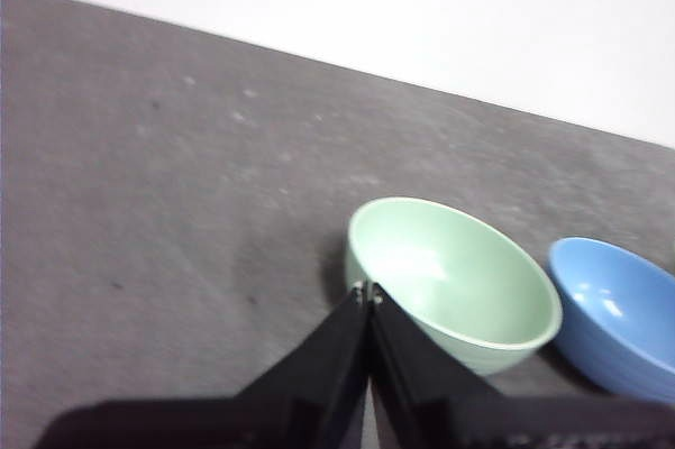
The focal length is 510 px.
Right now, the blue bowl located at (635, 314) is 35.7 centimetres from the gripper tips.
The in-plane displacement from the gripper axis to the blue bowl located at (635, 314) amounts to 21.4 centimetres to the right and 16.0 centimetres down.
